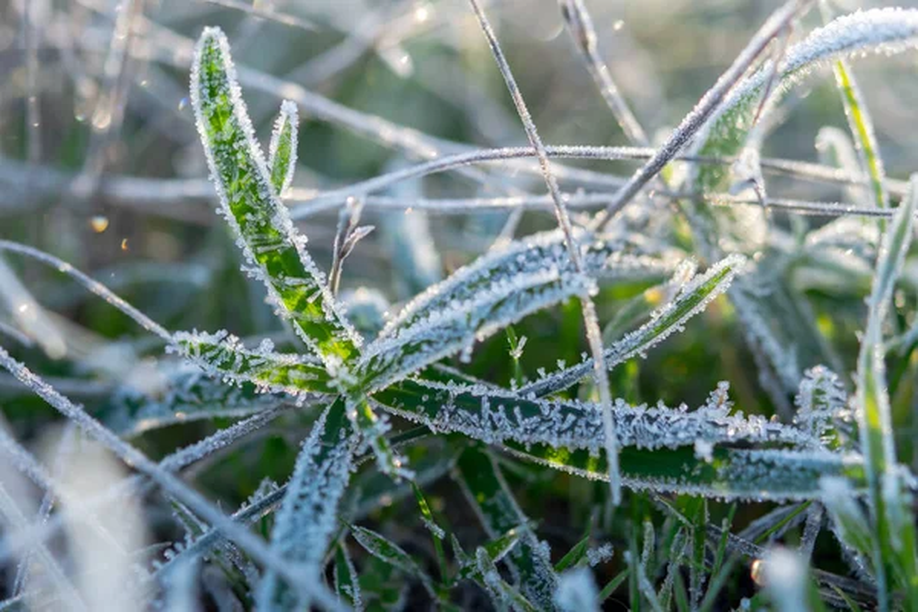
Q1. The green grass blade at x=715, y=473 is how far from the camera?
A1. ~16.7cm.

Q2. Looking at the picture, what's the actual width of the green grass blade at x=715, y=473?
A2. ~0.6cm.

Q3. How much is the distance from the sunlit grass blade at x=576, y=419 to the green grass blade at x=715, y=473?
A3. ~1.9cm.

